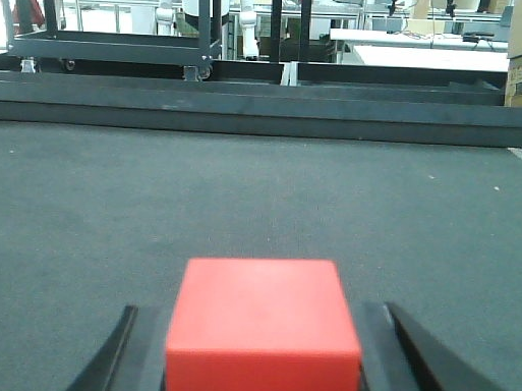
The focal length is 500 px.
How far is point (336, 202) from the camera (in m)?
0.718
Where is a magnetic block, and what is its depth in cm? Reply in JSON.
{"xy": [265, 352], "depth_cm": 8.5}
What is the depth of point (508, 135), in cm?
94.4
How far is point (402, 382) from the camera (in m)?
0.087
